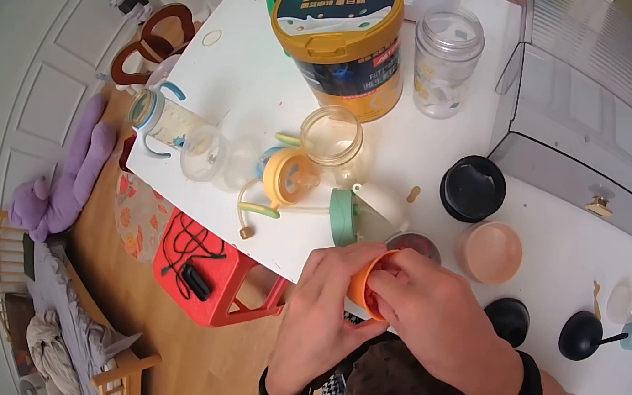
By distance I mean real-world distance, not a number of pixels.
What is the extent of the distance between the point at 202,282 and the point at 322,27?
2.201ft

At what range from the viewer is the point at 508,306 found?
0.265 meters

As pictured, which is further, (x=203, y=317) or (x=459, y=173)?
(x=203, y=317)

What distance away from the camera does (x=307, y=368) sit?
0.699ft

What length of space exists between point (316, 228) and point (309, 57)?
0.706ft

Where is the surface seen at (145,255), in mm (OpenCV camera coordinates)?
(-1000, 317, 1375)

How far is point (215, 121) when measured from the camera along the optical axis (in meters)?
0.433

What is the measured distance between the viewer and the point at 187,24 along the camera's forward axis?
0.951m

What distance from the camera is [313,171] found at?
0.326 m

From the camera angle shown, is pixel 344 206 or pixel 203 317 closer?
pixel 344 206

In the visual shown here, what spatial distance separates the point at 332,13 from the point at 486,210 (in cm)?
27.4

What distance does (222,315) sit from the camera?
70.4 centimetres

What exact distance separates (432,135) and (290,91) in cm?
21.8

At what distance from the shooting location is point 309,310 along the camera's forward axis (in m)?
0.208

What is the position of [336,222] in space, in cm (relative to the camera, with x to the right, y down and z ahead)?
(2.1, 2.6, 28.7)

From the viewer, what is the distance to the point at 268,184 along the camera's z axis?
0.319 m

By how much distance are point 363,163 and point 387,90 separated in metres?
0.099

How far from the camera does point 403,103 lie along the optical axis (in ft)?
1.150

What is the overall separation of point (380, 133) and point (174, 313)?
4.586 feet

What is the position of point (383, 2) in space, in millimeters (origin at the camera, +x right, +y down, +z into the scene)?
(53, -177, 202)

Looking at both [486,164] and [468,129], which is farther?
[468,129]
